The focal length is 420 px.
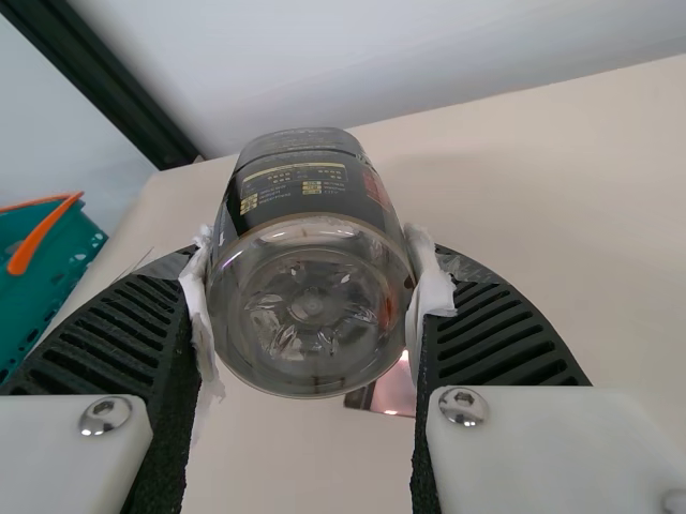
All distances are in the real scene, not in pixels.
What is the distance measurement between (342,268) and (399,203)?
0.202m

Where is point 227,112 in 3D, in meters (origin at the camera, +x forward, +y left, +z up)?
(0.480, 0.133, 0.165)

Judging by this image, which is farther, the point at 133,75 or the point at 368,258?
the point at 133,75

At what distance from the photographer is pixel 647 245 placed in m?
0.205

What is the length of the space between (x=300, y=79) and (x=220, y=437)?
331 mm

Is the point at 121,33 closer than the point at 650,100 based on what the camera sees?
No

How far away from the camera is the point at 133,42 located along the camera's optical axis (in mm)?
434

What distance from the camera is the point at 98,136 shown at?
0.576 metres

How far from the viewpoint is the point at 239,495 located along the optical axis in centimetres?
22.3

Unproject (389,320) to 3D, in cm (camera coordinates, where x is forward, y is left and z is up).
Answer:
(11.1, -1.2, -1.7)

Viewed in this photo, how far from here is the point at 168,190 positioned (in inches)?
18.57

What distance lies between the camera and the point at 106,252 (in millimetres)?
449

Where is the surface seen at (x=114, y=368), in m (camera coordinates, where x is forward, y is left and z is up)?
(0.077, 0.043, -0.021)

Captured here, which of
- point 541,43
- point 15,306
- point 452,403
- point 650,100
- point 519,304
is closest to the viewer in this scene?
point 452,403

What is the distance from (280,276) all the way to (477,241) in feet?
0.573

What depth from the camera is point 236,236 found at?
0.331 feet

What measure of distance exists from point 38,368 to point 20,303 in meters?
0.430

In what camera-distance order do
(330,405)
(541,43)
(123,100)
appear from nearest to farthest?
1. (330,405)
2. (541,43)
3. (123,100)

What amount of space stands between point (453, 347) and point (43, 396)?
71mm

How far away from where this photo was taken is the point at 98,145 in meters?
0.595

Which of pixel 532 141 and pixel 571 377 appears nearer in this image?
pixel 571 377

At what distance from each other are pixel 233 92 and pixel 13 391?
1.439 feet

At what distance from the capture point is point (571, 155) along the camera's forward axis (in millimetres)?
257
